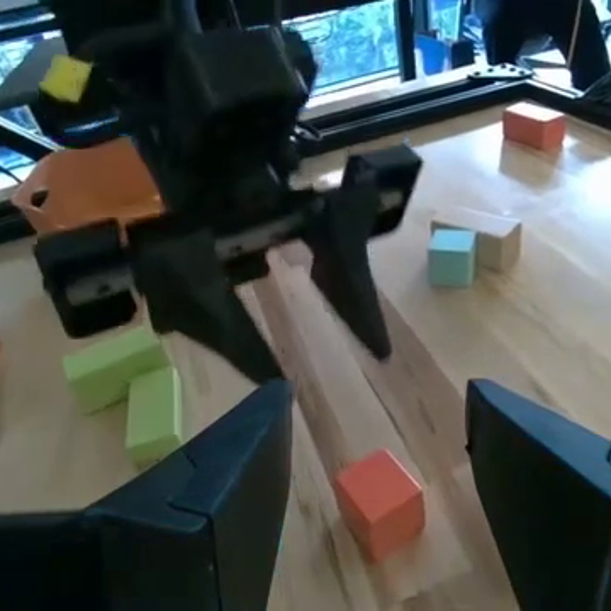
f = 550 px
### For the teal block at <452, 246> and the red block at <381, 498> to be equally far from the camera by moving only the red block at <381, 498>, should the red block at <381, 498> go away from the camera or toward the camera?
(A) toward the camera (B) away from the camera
(B)

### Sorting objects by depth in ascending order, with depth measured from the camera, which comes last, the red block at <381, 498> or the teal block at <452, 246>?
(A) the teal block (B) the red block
(A)

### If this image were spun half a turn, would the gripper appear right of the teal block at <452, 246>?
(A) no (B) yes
(B)

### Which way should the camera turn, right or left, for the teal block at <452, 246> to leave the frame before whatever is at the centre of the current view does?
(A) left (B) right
(A)

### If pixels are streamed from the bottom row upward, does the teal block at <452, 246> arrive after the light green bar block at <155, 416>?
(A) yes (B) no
(A)

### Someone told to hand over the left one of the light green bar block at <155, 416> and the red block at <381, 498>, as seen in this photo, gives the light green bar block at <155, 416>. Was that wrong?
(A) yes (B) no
(B)

